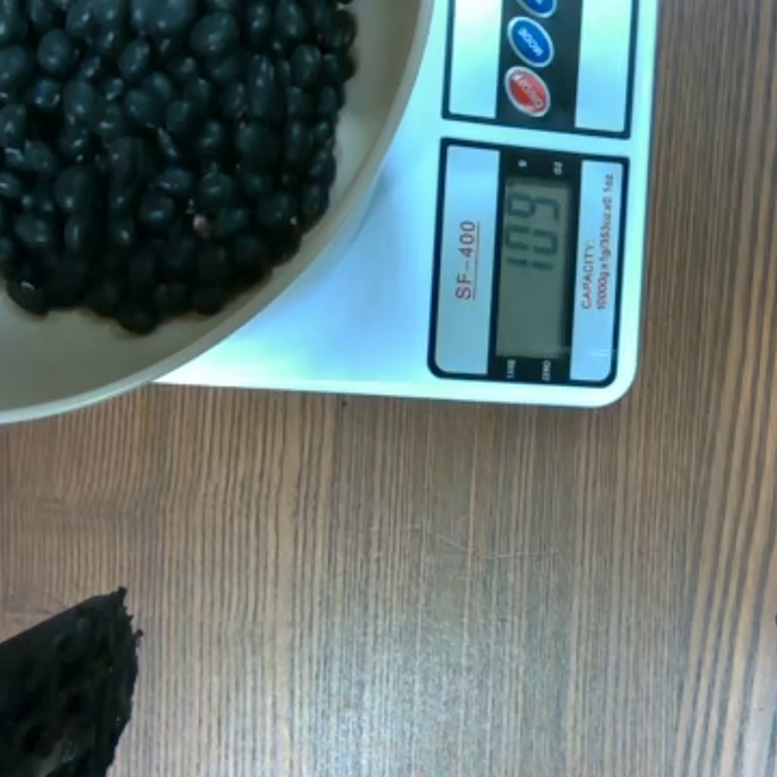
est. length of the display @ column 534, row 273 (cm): 5.1
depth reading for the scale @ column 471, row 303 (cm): 20.0
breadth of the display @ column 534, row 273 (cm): 1.9
